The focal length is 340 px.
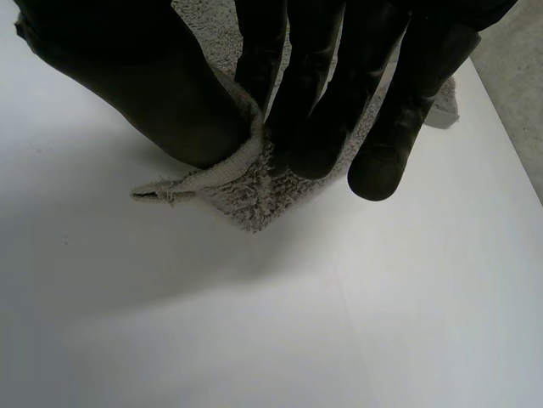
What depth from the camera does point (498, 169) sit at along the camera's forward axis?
484mm

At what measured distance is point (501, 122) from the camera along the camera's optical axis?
1.916ft

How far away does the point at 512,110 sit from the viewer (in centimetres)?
57.5

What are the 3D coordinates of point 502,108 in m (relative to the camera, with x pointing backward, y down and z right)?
(-0.584, -0.164, 0.413)

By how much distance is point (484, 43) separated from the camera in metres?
0.603

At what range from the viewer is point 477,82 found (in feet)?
1.938

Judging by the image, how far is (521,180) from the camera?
52.0cm

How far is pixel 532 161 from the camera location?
21.88 inches

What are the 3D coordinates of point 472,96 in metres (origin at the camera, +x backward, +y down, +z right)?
(-0.545, -0.172, 0.335)

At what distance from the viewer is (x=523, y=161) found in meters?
0.564

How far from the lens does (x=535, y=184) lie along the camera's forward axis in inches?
21.74

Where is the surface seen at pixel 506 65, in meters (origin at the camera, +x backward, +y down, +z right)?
(-0.578, -0.236, 0.417)
